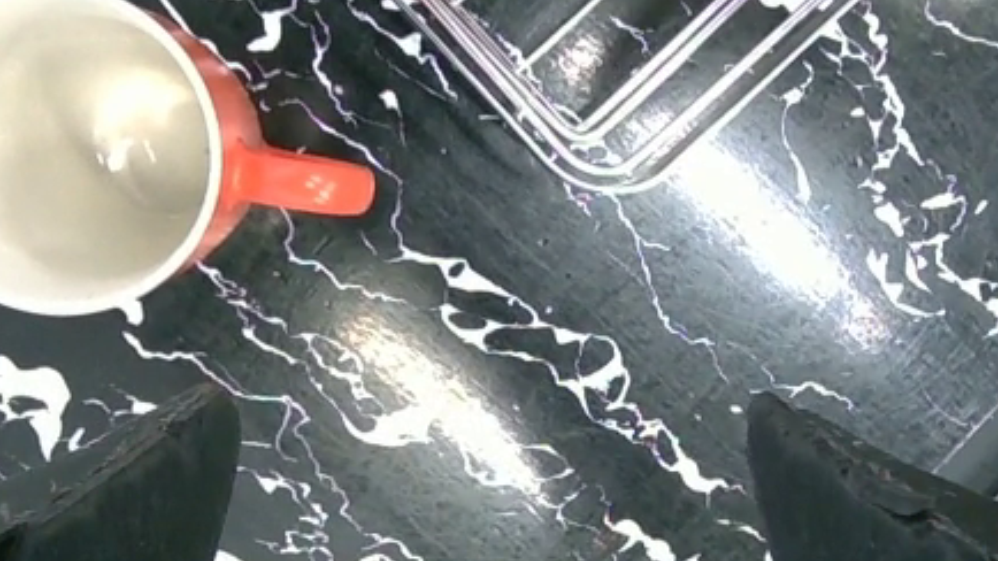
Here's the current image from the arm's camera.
The distance from the fingertips to the orange mug at column 72, row 145 is 21.9 centimetres.
